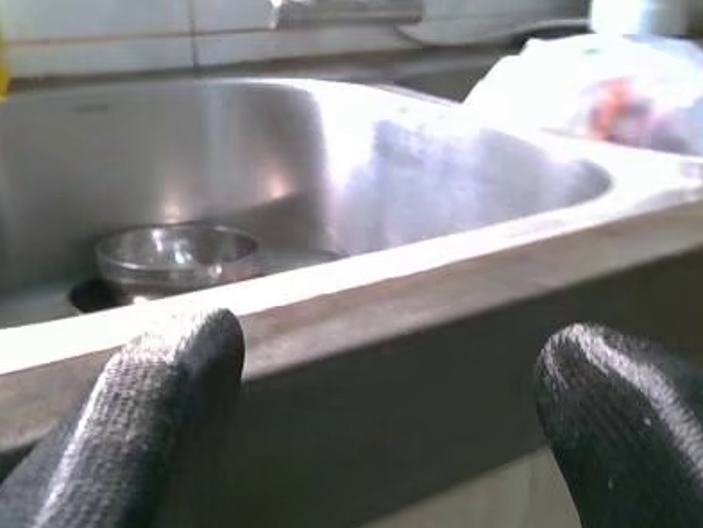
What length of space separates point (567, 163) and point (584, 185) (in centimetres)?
2.2

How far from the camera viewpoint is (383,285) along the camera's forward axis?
256mm

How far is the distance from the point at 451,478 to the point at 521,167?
0.990 feet

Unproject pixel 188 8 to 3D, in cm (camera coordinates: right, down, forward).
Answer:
(-15.8, -24.8, 70.6)

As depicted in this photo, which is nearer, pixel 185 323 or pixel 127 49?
pixel 185 323

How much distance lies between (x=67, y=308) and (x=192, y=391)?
1.971 feet

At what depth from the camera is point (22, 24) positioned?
636mm

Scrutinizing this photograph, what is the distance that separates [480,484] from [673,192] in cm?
17.6

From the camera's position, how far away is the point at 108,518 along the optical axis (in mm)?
59

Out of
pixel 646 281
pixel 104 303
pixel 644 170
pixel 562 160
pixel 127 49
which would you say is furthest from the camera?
pixel 127 49

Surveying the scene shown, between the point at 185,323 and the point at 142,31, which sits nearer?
the point at 185,323

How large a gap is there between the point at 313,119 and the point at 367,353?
48.1cm

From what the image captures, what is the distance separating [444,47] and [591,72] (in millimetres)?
353

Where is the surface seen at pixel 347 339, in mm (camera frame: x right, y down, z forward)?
(-1, 23, 220)

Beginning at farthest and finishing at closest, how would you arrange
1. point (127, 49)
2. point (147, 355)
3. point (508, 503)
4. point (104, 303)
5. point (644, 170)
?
point (127, 49) > point (104, 303) > point (644, 170) > point (508, 503) > point (147, 355)

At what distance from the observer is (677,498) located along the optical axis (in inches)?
2.65

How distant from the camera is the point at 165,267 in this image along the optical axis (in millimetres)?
660

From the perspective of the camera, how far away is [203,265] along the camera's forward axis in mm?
664

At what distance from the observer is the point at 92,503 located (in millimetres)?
60

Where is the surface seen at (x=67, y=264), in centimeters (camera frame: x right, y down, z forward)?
(-25.6, 0.0, 65.0)

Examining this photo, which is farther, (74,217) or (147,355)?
(74,217)

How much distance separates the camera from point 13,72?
25.31 inches

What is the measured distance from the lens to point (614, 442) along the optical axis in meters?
0.080
